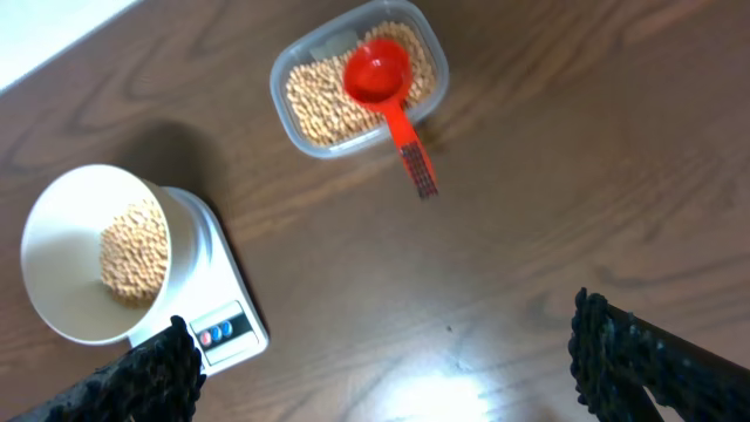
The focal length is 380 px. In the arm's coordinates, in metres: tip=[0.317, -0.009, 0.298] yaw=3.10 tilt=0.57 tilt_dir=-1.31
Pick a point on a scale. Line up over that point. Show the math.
Scale: pixel (209, 299)
Going straight down, the gripper lands at: (428, 276)
Error right in the picture ≈ -0.237 m
Error up in the picture ≈ -0.028 m
Picture right, in the arm's axes = (cos(yaw), sin(yaw)) = (cos(3.10), sin(3.10)) = (-0.999, 0.042)
Picture up, in the arm's axes = (-sin(yaw), cos(yaw)) = (-0.042, -0.999)
Move = error right × picture right + error up × picture up = -0.237 × (-0.999, 0.042) + (-0.028) × (-0.042, -0.999) = (0.238, 0.018) m
Target = tip + move = (0.317, -0.009) + (0.238, 0.018) = (0.555, 0.009) m
Distance to move = √(0.238² + 0.018²) = 0.239 m
Already lined up (within 0.02 m)? 0.239 ≥ 0.02, so no
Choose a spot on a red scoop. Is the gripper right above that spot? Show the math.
Red scoop: pixel (379, 68)
Going straight down, the gripper lands at: (428, 276)
Error right in the picture ≈ -0.041 m
Error up in the picture ≈ 0.199 m
Picture right, in the arm's axes = (cos(yaw), sin(yaw)) = (cos(3.10), sin(3.10)) = (-0.999, 0.042)
Picture up, in the arm's axes = (-sin(yaw), cos(yaw)) = (-0.042, -0.999)
Move = error right × picture right + error up × picture up = -0.041 × (-0.999, 0.042) + 0.199 × (-0.042, -0.999) = (0.033, -0.201) m
Target = tip + move = (0.317, -0.009) + (0.033, -0.201) = (0.350, -0.210) m
Distance to move = √(0.033² + (-0.201)²) = 0.204 m
Lined up (within 0.02 m)? 0.204 ≥ 0.02, so no
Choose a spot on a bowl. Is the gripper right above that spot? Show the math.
Bowl: pixel (89, 195)
Going straight down, the gripper lands at: (428, 276)
Error right in the picture ≈ -0.344 m
Error up in the picture ≈ 0.082 m
Picture right, in the arm's axes = (cos(yaw), sin(yaw)) = (cos(3.10), sin(3.10)) = (-0.999, 0.042)
Picture up, in the arm's axes = (-sin(yaw), cos(yaw)) = (-0.042, -0.999)
Move = error right × picture right + error up × picture up = -0.344 × (-0.999, 0.042) + 0.082 × (-0.042, -0.999) = (0.340, -0.096) m
Target = tip + move = (0.317, -0.009) + (0.340, -0.096) = (0.657, -0.105) m
Distance to move = √(0.340² + (-0.096)²) = 0.353 m
Lined up (within 0.02 m)? 0.353 ≥ 0.02, so no
